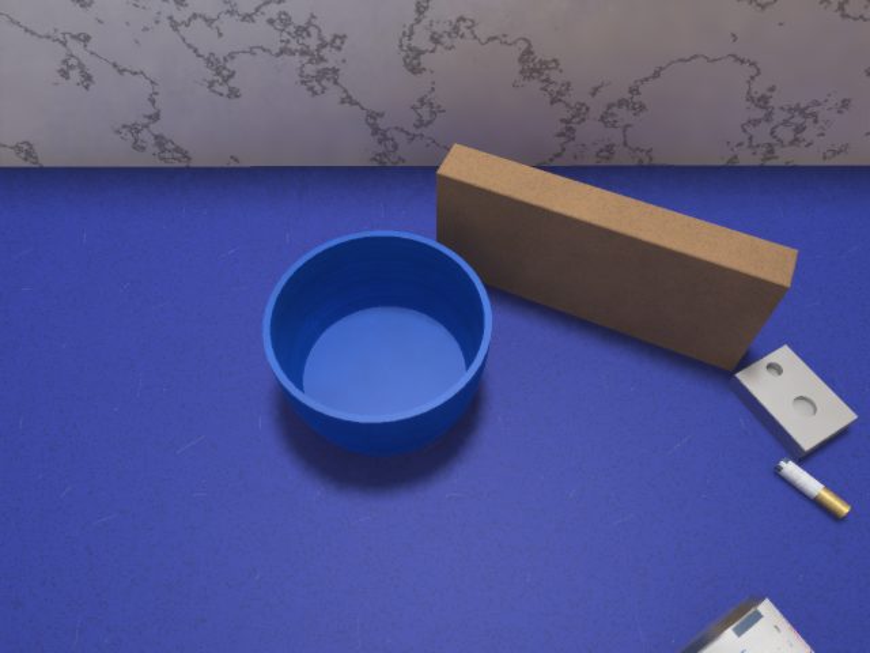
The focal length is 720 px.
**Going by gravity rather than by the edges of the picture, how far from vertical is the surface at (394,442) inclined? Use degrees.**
7°

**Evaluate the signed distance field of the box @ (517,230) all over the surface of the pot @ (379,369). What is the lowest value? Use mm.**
31 millimeters

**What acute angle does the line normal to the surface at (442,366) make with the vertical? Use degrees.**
0°

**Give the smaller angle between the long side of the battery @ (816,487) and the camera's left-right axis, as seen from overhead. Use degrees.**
46°

